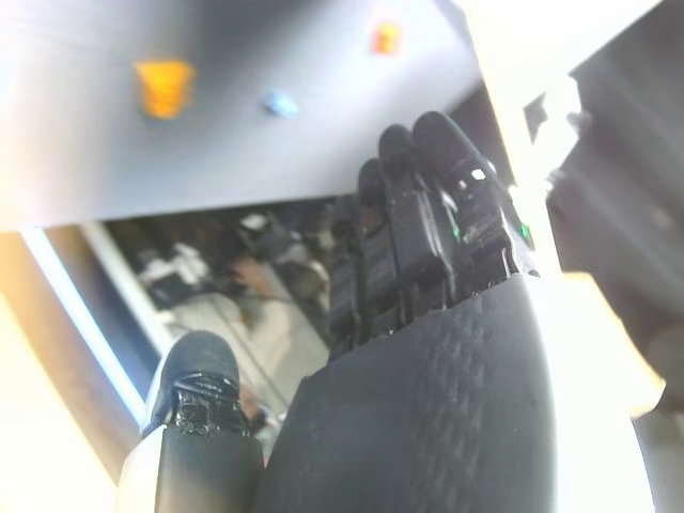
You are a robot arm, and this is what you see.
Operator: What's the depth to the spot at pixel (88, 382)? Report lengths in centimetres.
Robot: 45.7 centimetres or so.
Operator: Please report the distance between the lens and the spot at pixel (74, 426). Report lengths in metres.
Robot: Looks like 0.426 metres.
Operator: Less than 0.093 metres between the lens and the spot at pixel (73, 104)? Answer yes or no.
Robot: no
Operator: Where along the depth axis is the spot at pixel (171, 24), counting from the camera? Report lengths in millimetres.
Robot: 225 millimetres from the camera.
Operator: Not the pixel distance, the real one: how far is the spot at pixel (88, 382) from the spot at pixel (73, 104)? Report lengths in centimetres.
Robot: I get 38.1 centimetres.
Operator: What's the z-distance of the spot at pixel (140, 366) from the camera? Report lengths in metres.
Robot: The camera is 0.516 metres from the spot at pixel (140, 366).
